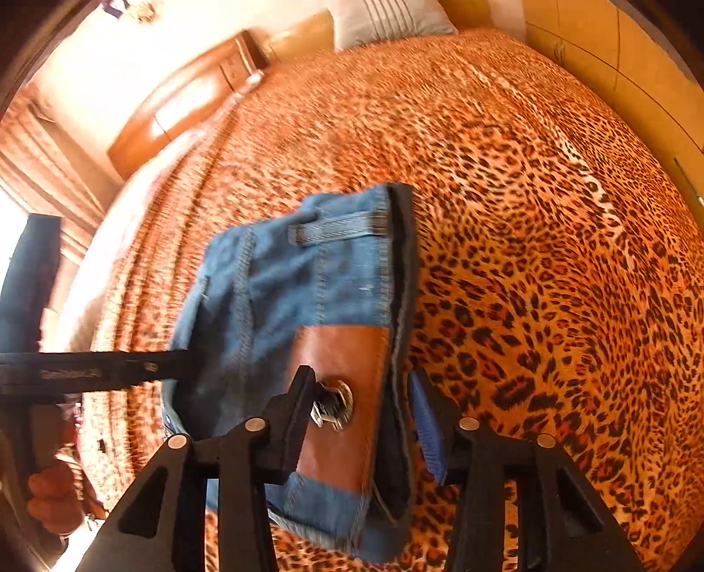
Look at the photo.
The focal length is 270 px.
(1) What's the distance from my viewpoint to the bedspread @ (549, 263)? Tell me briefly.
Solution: Depth: 0.190 meters.
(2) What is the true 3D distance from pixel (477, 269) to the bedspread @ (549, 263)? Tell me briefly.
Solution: ~0.069 meters
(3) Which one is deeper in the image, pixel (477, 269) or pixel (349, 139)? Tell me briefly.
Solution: Pixel (349, 139).
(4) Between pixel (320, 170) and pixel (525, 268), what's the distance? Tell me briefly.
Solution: Just about 0.278 meters.
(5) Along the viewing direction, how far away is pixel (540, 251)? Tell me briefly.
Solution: 0.197 meters.
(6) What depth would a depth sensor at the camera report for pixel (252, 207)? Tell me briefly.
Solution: It's roughly 0.346 meters from the lens.
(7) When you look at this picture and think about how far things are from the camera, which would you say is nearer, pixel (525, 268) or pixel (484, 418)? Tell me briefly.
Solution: Pretty sure it's pixel (484, 418).
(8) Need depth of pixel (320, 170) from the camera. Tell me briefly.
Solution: The camera is 0.333 meters from pixel (320, 170).
